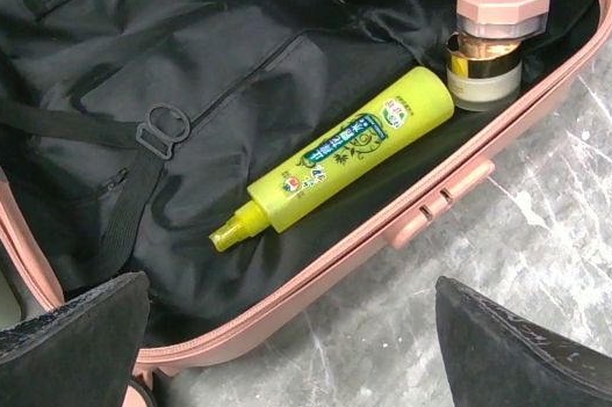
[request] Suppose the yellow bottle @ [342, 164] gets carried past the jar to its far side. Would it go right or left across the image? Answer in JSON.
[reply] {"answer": "right"}
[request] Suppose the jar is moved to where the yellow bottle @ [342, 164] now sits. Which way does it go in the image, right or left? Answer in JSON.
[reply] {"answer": "left"}
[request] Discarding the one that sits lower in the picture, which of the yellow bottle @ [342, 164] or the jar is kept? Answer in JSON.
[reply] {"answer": "the jar"}
